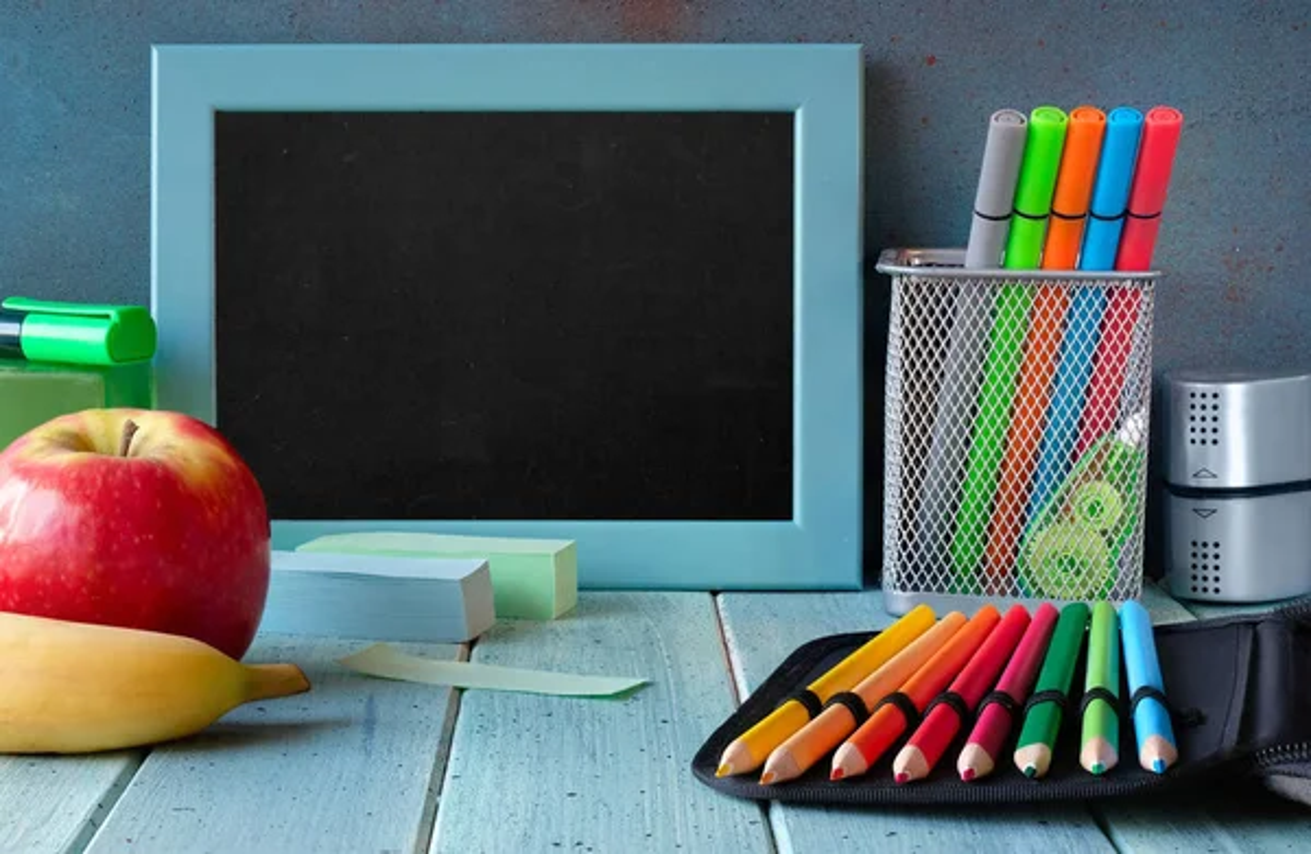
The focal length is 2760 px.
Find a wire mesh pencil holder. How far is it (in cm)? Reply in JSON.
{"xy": [1012, 433], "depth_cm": 84.0}
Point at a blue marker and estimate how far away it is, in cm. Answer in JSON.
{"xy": [1089, 300], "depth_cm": 83.1}
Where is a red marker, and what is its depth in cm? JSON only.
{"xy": [1132, 261], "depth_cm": 82.6}
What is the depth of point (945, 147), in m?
0.904
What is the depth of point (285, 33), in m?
0.898
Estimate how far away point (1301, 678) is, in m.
0.686
